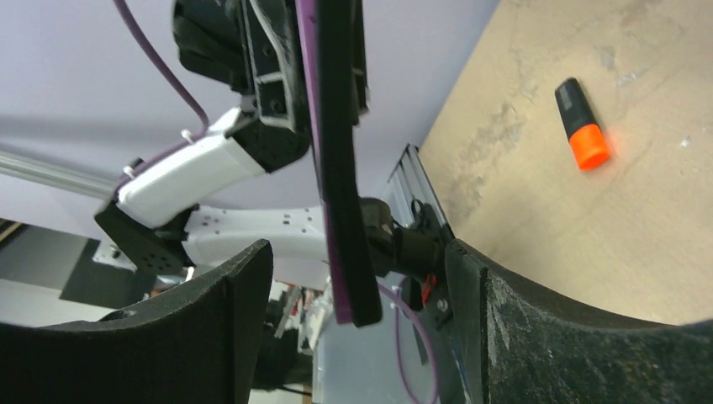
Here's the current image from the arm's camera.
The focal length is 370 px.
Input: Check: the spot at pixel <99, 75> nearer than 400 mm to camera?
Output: nope
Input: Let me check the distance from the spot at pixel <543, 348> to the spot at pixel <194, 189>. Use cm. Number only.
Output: 38.1
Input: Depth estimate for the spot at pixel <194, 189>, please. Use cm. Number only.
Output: 38.3
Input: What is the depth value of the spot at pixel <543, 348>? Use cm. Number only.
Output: 6.9
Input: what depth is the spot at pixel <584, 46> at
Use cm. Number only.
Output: 36.5
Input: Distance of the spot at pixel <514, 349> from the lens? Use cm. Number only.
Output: 8.2
